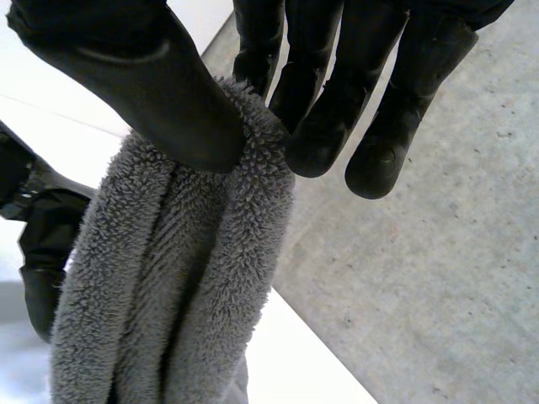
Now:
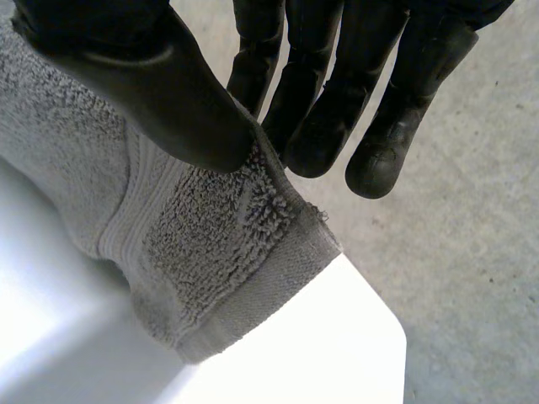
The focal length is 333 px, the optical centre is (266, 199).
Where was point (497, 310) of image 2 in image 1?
out of view
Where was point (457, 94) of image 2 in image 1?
[497, 248]
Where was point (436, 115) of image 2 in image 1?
[480, 270]
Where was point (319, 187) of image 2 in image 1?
[364, 349]
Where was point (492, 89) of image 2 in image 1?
[532, 243]
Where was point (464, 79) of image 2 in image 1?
[500, 234]
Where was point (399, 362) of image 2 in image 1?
out of view
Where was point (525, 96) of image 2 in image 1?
out of view
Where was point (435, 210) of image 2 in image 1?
[506, 377]
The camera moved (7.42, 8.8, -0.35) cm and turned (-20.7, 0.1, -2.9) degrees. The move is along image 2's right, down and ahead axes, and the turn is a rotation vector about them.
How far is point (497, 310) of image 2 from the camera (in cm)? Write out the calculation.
Same point in image 1: out of view, so can't triangulate
Depth by eye: about 66.9 cm
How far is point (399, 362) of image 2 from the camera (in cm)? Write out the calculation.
Same point in image 1: out of view, so can't triangulate
Depth by eye: about 62.8 cm
